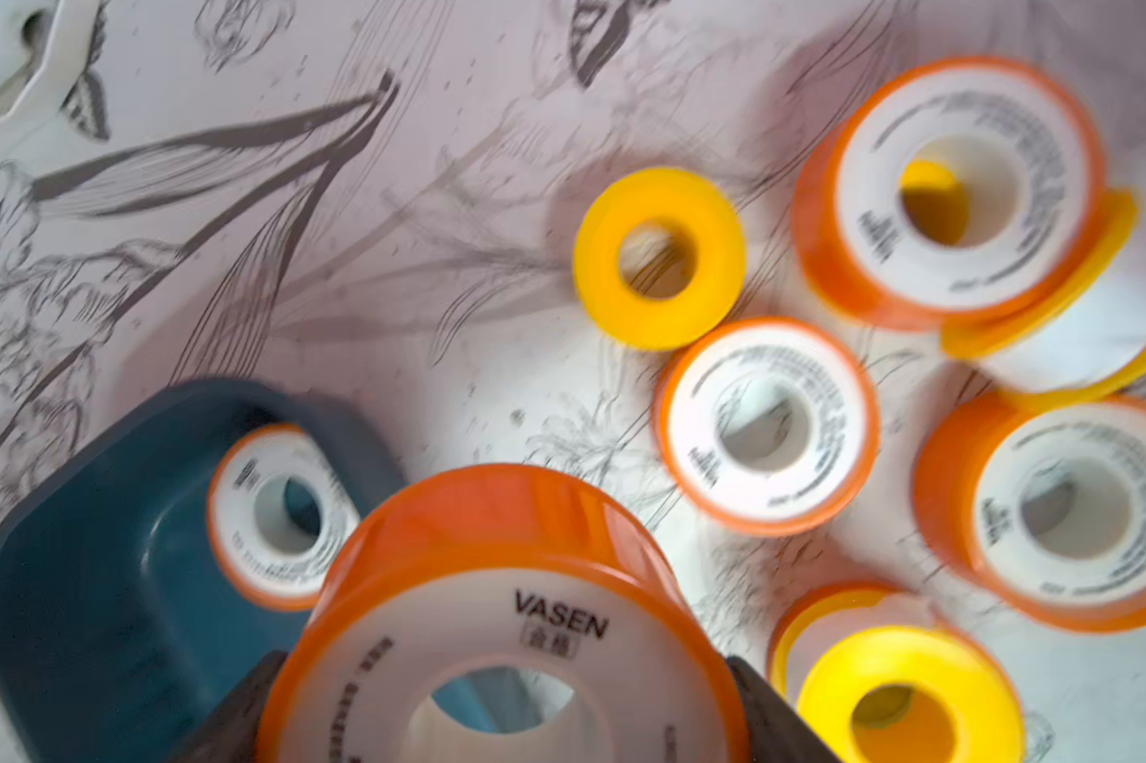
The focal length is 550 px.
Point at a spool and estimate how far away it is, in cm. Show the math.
Pixel: (501, 566)
Endpoints: (282, 668), (726, 668)
Apparent span = 726 - 282 = 444 px
True span ≈ 5.3 cm
Depth = focal length * true span / apparent span = 550 * 5.3 / 444 = 6.6 cm
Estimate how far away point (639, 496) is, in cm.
21.9
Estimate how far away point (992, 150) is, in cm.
15.3
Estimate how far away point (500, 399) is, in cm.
22.7
